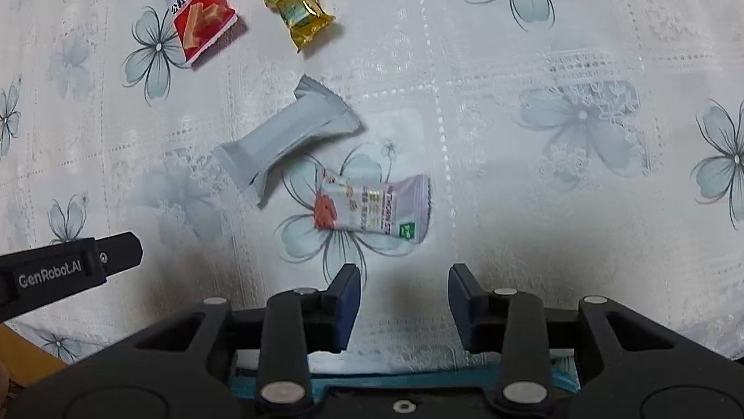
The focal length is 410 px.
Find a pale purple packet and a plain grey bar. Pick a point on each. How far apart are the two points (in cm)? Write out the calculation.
Pale purple packet: at (373, 210), depth ≈ 21.3 cm
Plain grey bar: at (286, 138), depth ≈ 21.1 cm
Offset in the image plane ≈ 6.0 cm
Depth offset = 21.3 - 21.1 = 0.2 cm
Straight-line distance = sqrt(offset in the image plane^2 + depth offset^2) = sqrt(6.0^2 + 0.2^2) = 6.0 cm
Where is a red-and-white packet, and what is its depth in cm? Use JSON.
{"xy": [201, 8], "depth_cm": 23.2}
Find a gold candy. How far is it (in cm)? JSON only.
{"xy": [300, 10], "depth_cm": 21.6}
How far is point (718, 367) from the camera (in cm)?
5.1
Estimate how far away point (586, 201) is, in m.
0.214
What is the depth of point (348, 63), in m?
0.230
